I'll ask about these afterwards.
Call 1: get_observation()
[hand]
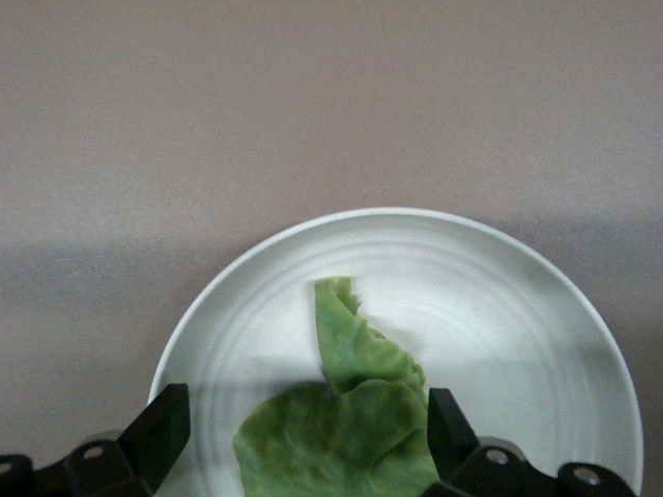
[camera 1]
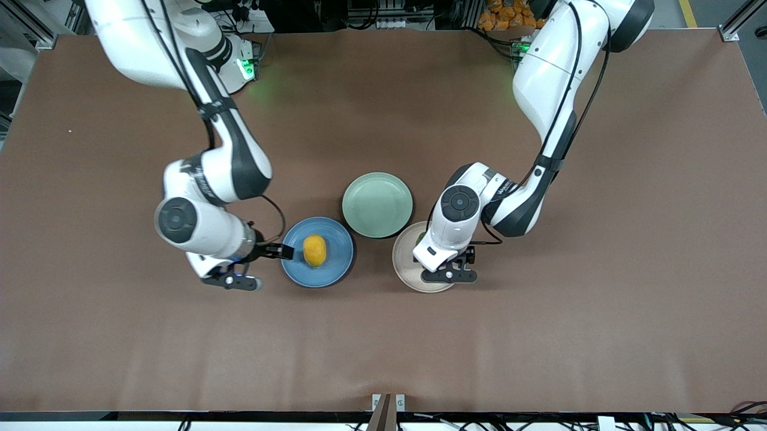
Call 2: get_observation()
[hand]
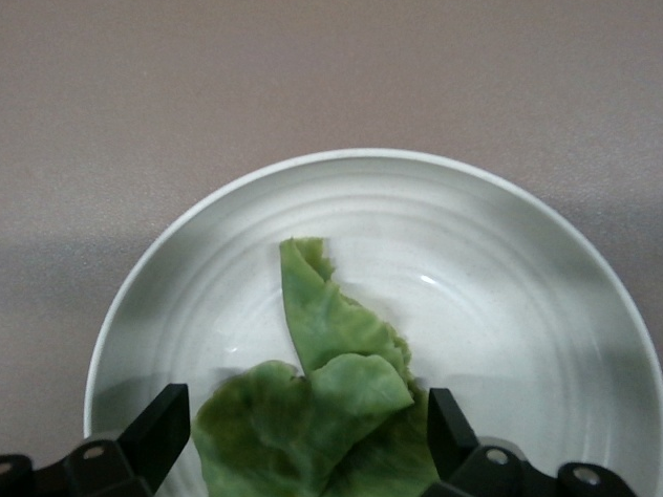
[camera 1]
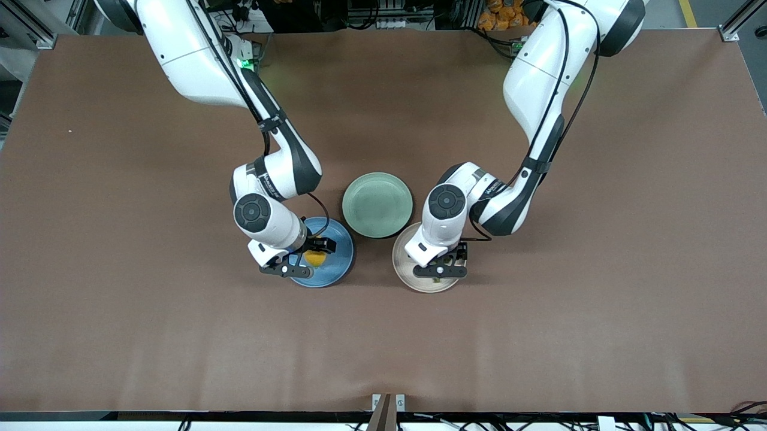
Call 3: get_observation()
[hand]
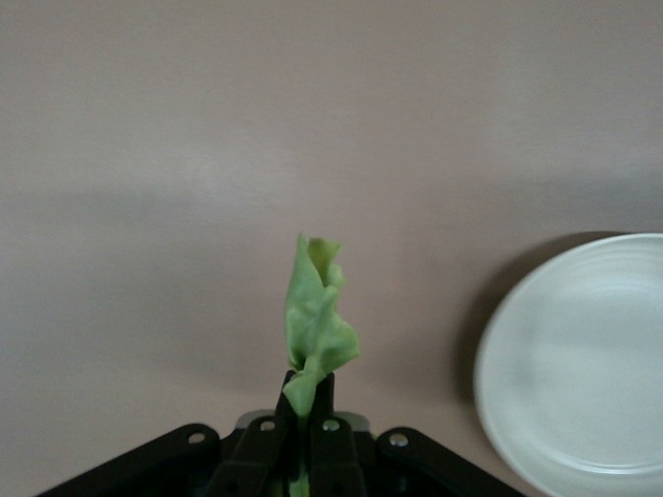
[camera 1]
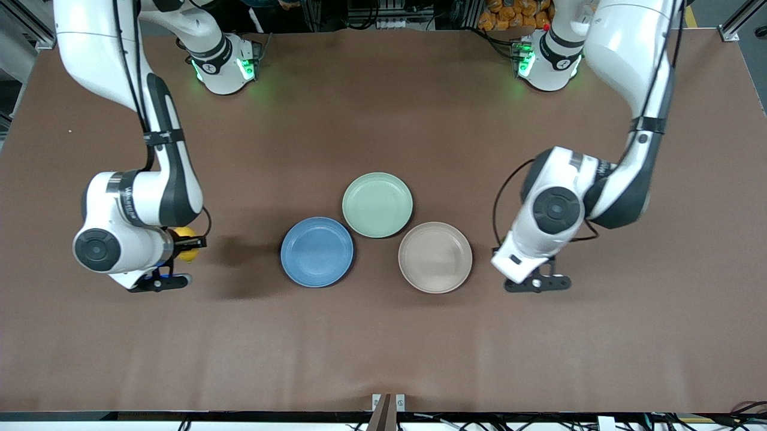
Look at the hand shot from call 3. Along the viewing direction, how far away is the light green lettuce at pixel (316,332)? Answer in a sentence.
The distance between the lens and the light green lettuce at pixel (316,332) is 14.5cm.

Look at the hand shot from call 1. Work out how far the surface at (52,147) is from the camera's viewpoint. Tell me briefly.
Measured from the camera, the surface at (52,147) is 18.9cm away.

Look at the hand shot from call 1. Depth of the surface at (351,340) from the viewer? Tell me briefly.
The depth of the surface at (351,340) is 17.2cm.

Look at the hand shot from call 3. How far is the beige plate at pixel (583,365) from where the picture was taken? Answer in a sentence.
From the lens, the beige plate at pixel (583,365) is about 28.3cm away.

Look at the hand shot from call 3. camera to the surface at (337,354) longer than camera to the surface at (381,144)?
No

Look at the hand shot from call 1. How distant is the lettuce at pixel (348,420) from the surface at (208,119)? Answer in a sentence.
The straight-line distance between the surface at (208,119) and the lettuce at pixel (348,420) is 14.6cm.

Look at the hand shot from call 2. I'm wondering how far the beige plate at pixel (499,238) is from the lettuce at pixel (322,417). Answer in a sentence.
The segment joining the lettuce at pixel (322,417) and the beige plate at pixel (499,238) has a length of 8.9cm.

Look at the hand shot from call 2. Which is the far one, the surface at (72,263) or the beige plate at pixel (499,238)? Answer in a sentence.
Given the surface at (72,263) and the beige plate at pixel (499,238), the farther one from the lens is the surface at (72,263).

